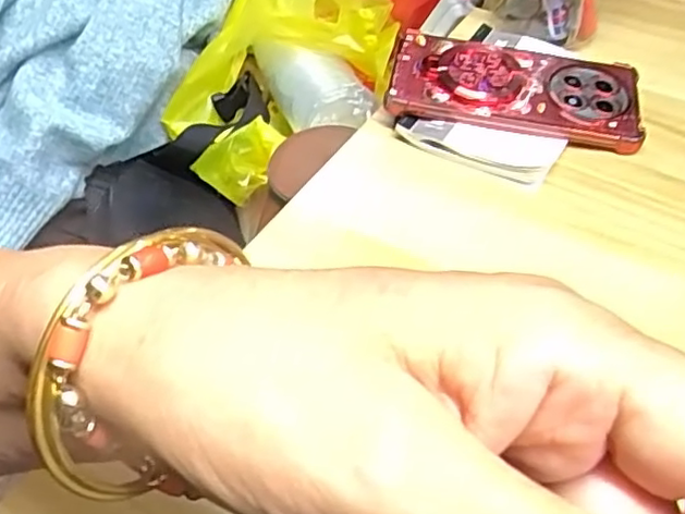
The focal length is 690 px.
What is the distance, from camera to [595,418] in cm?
11.3

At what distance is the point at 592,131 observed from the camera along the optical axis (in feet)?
1.437

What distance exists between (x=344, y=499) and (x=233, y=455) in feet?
0.064

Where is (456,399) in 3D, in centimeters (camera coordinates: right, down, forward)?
(1.9, 2.4, 11.5)

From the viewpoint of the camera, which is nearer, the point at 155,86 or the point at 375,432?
the point at 375,432

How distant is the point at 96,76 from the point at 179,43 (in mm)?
78

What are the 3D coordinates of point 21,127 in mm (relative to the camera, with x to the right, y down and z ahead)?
(-267, -107, 574)

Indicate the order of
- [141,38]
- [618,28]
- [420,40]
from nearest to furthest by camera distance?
[420,40]
[618,28]
[141,38]

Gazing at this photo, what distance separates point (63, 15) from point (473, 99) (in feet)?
1.202

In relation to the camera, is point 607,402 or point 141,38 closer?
point 607,402

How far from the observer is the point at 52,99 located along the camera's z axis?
23.30 inches

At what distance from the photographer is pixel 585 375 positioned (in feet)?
0.364

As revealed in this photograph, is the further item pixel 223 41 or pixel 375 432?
pixel 223 41

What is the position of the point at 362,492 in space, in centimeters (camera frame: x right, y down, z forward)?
(0.3, 3.5, 10.1)

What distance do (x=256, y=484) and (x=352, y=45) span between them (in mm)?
501

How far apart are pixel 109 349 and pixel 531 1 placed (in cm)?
48.1

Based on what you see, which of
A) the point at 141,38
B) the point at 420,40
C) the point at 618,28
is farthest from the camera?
the point at 141,38

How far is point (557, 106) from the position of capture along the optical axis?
1.452 ft

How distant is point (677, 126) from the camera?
0.458 m

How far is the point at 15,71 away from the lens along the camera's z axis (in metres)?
0.582

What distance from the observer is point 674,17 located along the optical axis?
0.531 meters

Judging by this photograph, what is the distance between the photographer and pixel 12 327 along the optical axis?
0.156m

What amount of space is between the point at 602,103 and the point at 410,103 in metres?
0.125
